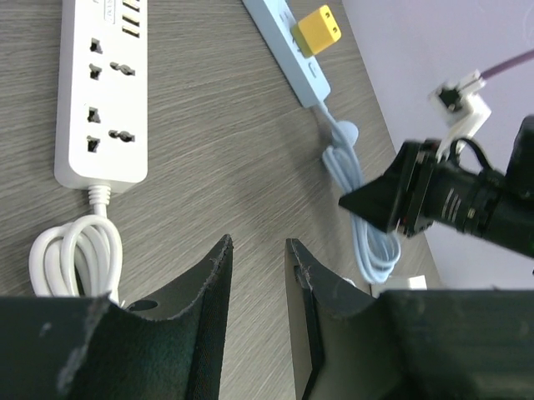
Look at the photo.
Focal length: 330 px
Prompt: Sweeping right in the camera image, does the gripper travel toward or away from the white power strip @ (101, 83)?
Response: away from

Prompt: To get the yellow plug closer to the gripper, should someone slide it right or left in the camera image?
Response: left

Prompt: Right or left: which direction should I push the white power strip @ (101, 83) to close its gap with the photo's centre line?
Response: right

